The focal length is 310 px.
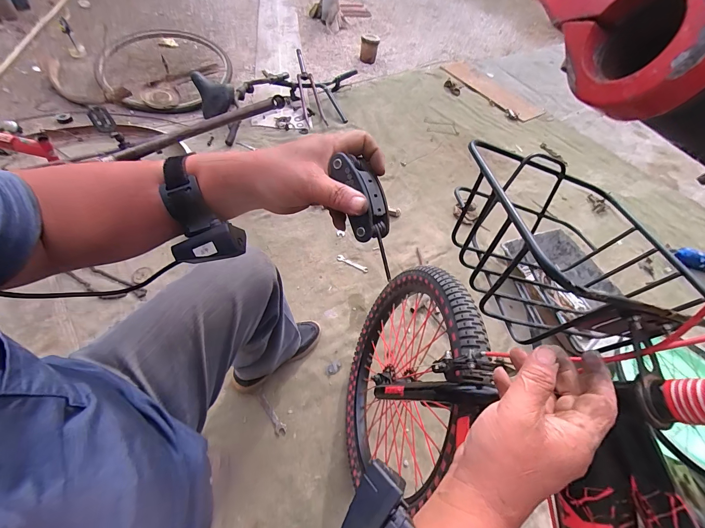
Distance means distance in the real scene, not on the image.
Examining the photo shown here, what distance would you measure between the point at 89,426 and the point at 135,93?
1.750m

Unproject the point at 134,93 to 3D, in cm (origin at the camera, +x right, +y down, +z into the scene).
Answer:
(-102.9, -80.5, 148.7)

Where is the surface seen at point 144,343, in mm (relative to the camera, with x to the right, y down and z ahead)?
(-277, 106, 418)

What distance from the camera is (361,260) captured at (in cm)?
114.3

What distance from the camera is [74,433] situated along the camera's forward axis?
246 mm

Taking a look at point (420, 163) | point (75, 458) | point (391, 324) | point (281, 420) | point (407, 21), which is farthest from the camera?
point (407, 21)

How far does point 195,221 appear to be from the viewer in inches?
12.33

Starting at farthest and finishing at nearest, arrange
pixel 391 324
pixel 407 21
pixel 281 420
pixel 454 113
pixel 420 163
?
pixel 407 21
pixel 454 113
pixel 420 163
pixel 391 324
pixel 281 420

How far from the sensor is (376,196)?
1.018 ft

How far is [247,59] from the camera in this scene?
187.6cm

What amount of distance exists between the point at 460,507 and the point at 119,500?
0.835 feet

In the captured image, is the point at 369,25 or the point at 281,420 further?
the point at 369,25

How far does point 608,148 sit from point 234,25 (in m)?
2.368

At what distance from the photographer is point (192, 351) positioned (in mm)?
425

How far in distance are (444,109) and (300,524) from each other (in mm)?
1846

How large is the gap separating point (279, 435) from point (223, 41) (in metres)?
2.168

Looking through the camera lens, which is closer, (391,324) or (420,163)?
(391,324)

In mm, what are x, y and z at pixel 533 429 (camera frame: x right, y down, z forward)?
(123, 112, 213)

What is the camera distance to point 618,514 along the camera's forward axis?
30.8cm

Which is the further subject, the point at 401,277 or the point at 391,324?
the point at 391,324

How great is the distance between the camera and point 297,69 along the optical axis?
1.826 meters

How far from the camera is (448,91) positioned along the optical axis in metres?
1.804

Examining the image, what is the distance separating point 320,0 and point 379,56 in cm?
50.6
